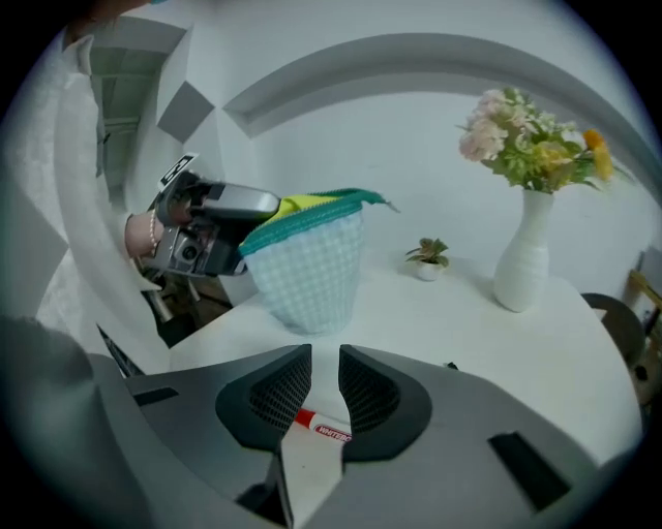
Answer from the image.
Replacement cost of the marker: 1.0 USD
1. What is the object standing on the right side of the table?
It is a white vase containing a bouquet of flowers.
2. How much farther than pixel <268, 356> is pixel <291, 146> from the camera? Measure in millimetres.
491
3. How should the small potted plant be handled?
It should be grasped gently by its pot and kept upright so that the leaves are not damaged.
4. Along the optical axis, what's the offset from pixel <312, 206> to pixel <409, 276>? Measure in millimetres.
217
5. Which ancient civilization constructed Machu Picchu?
The Inca civilization.
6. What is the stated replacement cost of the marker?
The stated replacement cost of the marker is 1.0 USD.
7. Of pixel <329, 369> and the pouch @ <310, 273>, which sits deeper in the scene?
pixel <329, 369>
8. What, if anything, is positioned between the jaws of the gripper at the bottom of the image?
A red and white marker.
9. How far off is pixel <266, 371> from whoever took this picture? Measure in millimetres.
66
